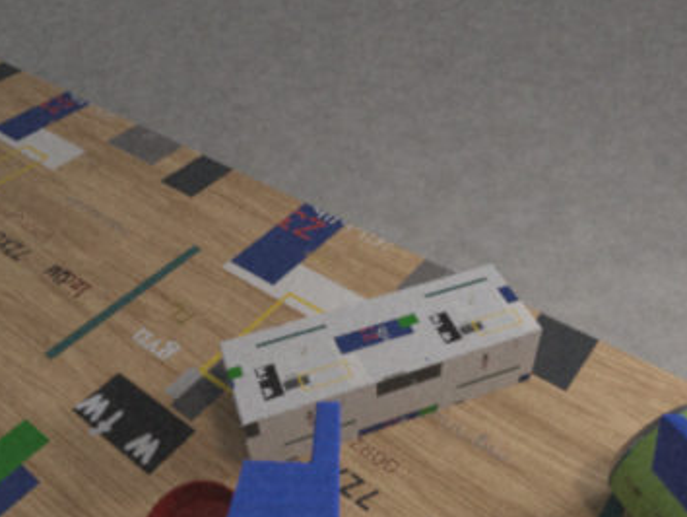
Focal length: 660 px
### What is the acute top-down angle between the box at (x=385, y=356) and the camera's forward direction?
73 deg

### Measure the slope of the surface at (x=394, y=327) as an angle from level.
0 deg

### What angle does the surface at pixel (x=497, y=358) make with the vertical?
0 deg

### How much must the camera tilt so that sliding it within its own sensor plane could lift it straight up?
42 deg

